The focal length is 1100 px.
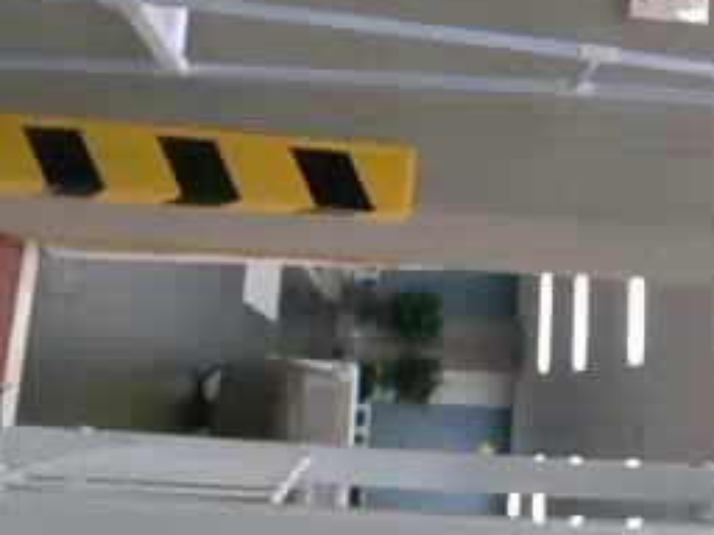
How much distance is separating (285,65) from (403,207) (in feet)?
0.856

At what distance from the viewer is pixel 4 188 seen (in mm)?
1537

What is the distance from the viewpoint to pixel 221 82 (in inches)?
60.71

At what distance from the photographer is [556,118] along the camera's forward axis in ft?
4.993

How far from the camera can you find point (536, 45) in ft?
4.232

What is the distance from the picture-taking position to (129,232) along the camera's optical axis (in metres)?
1.880

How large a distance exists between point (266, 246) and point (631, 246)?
64.5cm

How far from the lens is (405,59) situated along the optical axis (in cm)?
151.7

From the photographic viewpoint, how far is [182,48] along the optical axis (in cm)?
149.8

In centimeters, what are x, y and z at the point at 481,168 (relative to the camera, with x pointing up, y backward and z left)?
(13.9, -151.9, -17.3)

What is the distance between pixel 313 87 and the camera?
60.53 inches

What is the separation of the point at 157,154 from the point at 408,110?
35.3cm

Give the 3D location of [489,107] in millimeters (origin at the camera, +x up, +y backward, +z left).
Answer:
(227, -1526, -187)

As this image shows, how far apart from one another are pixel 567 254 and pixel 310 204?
0.546m

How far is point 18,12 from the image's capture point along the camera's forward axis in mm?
1550

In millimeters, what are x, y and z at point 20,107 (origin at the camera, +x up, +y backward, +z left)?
(226, -1545, 466)

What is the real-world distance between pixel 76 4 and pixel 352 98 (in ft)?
1.363
